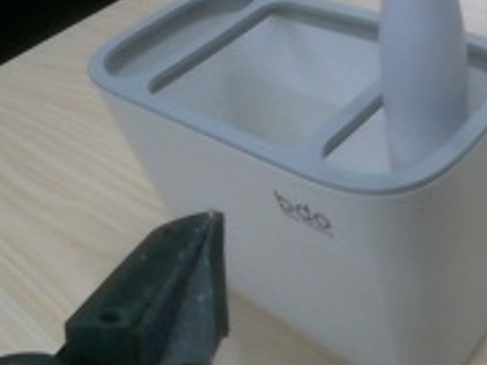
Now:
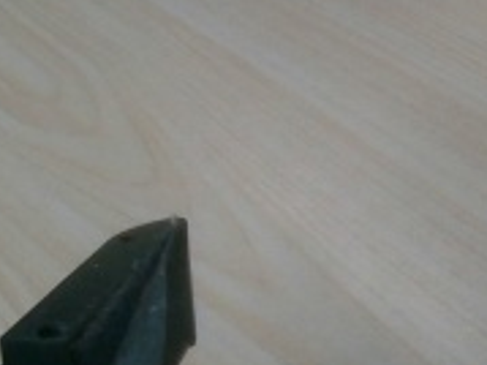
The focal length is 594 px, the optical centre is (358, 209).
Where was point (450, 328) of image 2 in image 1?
out of view
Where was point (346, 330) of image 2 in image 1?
out of view
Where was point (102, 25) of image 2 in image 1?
out of view
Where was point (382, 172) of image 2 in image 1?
out of view
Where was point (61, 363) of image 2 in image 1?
on the gripper
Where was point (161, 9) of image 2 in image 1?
out of view
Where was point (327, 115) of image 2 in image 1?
out of view
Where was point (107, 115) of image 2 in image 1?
out of view
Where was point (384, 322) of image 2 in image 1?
out of view
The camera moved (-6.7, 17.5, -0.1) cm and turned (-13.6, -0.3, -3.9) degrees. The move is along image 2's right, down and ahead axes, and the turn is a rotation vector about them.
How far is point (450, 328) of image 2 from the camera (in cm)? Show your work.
In image 1: out of view, so can't triangulate
Depth ≈ 13.6 cm
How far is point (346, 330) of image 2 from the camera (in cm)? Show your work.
In image 1: out of view, so can't triangulate
Depth ≈ 13.8 cm
